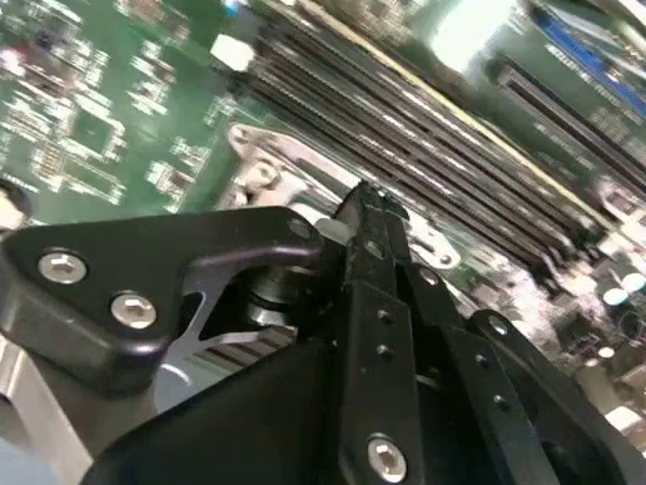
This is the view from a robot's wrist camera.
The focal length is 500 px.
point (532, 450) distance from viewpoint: 7 cm
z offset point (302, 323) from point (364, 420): 5 cm
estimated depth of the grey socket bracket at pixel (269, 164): 18 cm
